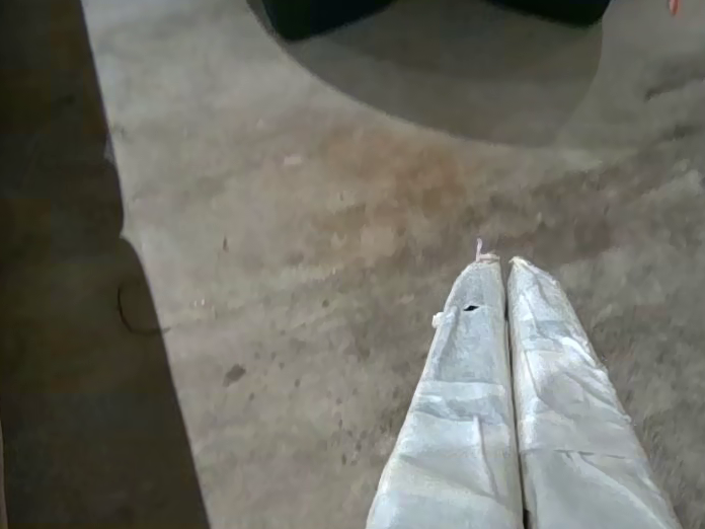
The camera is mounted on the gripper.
1. Which one is deeper in the image, point x=323, y=355 or point x=252, y=119?
point x=252, y=119
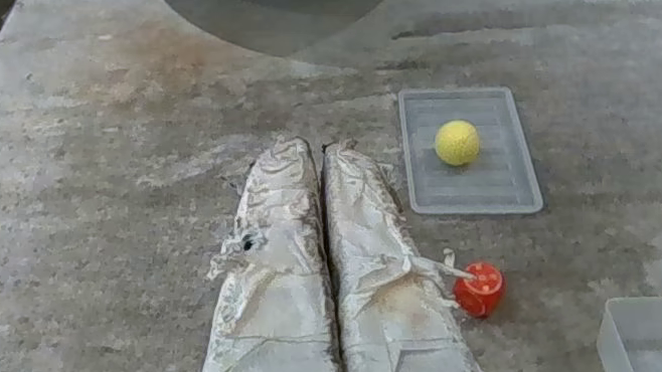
2. Which one is deeper in the image, point x=158, y=125 or point x=570, y=224?
point x=158, y=125
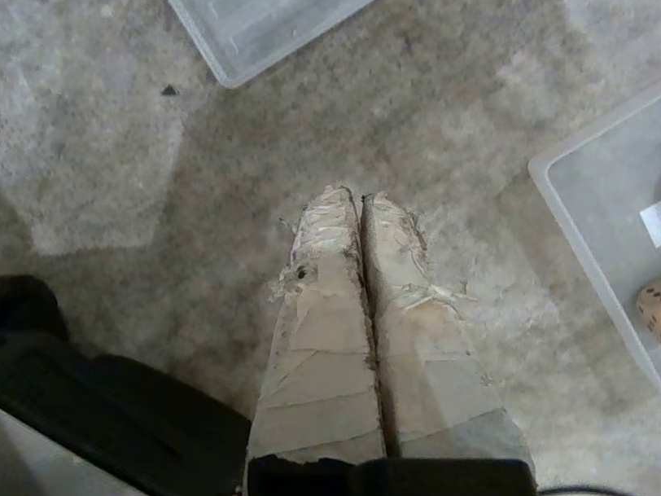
3. Which one is deeper in the image, point x=563, y=445 or point x=501, y=135?
point x=563, y=445
